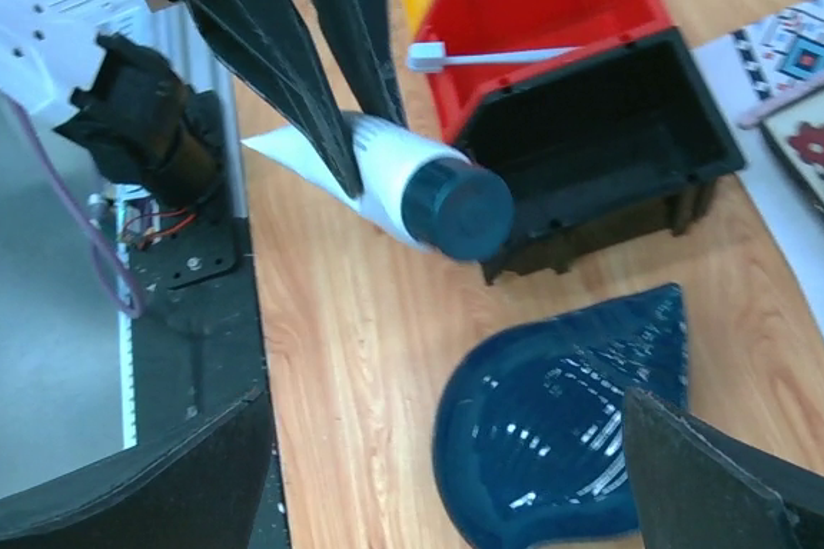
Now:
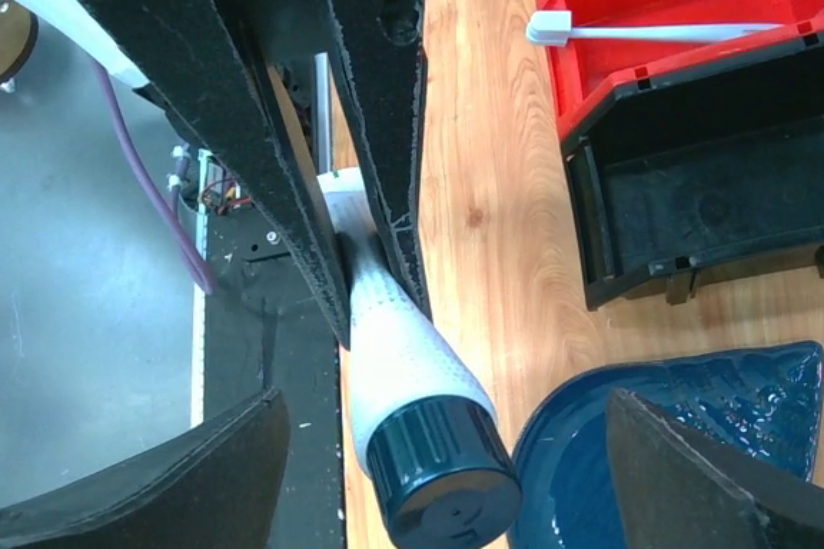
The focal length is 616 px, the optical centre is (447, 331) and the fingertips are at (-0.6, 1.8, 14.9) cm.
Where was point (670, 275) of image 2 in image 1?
[547, 238]
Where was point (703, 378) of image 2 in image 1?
[588, 325]
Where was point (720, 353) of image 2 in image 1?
[599, 304]
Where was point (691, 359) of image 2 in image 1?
[577, 312]
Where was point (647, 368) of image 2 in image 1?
[542, 324]
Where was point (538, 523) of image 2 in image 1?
[464, 476]
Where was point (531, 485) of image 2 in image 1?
[455, 443]
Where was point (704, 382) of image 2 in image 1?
[590, 328]
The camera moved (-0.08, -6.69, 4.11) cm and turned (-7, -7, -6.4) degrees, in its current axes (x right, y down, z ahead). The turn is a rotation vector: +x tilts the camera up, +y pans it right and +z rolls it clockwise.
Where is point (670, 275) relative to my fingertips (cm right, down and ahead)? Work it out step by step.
Same point in image 1: (547, 238)
Lens distortion: small
Without the rotation = (547, 238) rotated by (7, 7, 6.4) degrees = (645, 172)
Shift in y = 172 - 275 = -103 px
Pixels from centre = 172 - 331 = -159 px
Depth = (focal length · move down - pixels from centre · move ahead) / shift = (616 · (-6.69) - (-159) · 4.11) / (-103) = (-4121.04 - (-653.49)) / (-103) = -3467.55 / (-103) = 33.7 cm
Right of the camera = (x - centre x) · depth / focal length = (670 - 447) · 33.7 / 616 = 12.2 cm
Down from the camera = (y - centre y) · depth / focal length = (275 - 331) · 33.7 / 616 = -3.1 cm
From the fingertips = (right, down, depth) - fingertips = (12.2, -3.1, 33.7) - (-0.6, 1.8, 14.9) = (12.8, -4.9, 18.8) cm
Between the fingers? no
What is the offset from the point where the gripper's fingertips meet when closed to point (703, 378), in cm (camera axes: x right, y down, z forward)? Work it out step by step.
Same point in image 1: (588, 325)
Lens distortion: small
Without the rotation = (588, 325) rotated by (7, 7, 6.4) degrees = (675, 269)
Shift in y = 269 - 378 = -109 px
Pixels from centre = 269 - 331 = -62 px
Depth = (focal length · move down - pixels from centre · move ahead) / shift = (616 · (-6.69) - (-62) · 4.11) / (-109) = (-4121.04 - (-254.82)) / (-109) = -3866.22 / (-109) = 35.5 cm
Right of the camera = (x - centre x) · depth / focal length = (703 - 447) · 35.5 / 616 = 14.8 cm
Down from the camera = (y - centre y) · depth / focal length = (378 - 331) · 35.5 / 616 = 2.7 cm
From the fingertips = (right, down, depth) - fingertips = (14.8, 2.7, 35.5) - (-0.6, 1.8, 14.9) = (15.4, 0.9, 20.6) cm
Between the fingers? no
